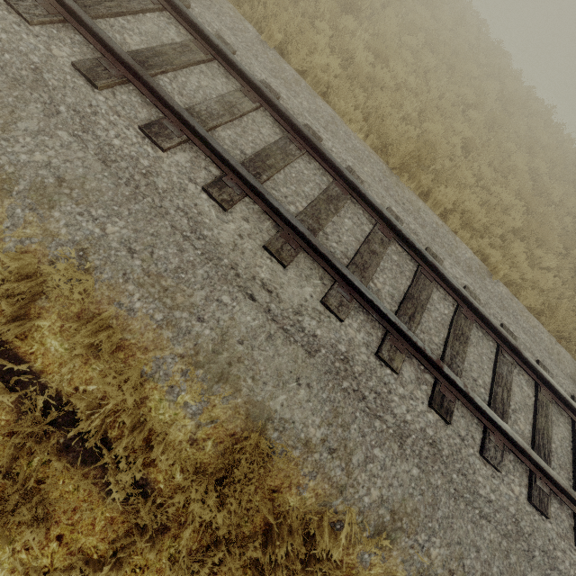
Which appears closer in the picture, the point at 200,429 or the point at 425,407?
the point at 200,429

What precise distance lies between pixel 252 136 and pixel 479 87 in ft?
37.4

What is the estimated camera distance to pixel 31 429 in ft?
7.26

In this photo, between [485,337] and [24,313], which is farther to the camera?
[485,337]

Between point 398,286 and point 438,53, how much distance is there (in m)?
12.0

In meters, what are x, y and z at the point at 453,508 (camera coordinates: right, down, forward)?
(2.03, 2.71, 3.54)

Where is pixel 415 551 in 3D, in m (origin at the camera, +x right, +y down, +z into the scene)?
(1.40, 2.89, 3.17)

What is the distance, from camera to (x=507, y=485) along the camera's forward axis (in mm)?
3867

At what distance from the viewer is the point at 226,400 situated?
294cm

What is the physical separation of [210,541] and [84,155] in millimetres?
4118

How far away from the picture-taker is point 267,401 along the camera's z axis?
303 centimetres

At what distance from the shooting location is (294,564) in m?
2.61

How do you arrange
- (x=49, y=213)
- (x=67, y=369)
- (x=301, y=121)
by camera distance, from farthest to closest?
(x=301, y=121) → (x=49, y=213) → (x=67, y=369)

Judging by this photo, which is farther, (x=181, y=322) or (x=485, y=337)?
(x=485, y=337)

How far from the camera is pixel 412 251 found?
186 inches

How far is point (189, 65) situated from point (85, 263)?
10.7 feet

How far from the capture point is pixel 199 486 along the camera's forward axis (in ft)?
8.53

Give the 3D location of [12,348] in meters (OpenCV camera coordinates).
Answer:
(-2.60, 0.57, 2.71)

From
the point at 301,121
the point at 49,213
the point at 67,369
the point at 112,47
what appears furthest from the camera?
the point at 301,121

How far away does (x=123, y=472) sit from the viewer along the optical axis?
251cm

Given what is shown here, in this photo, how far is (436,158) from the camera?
705 centimetres

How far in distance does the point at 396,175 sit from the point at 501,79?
13.4 meters

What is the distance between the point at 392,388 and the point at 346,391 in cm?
64
